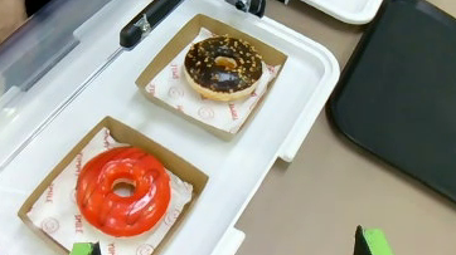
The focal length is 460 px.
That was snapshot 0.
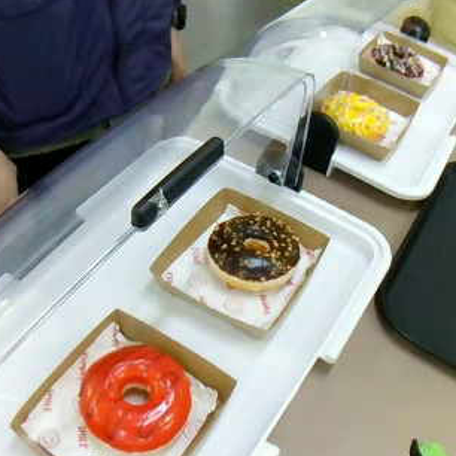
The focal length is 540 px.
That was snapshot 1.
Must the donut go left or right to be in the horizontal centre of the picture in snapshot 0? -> right
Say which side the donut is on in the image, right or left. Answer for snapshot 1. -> left
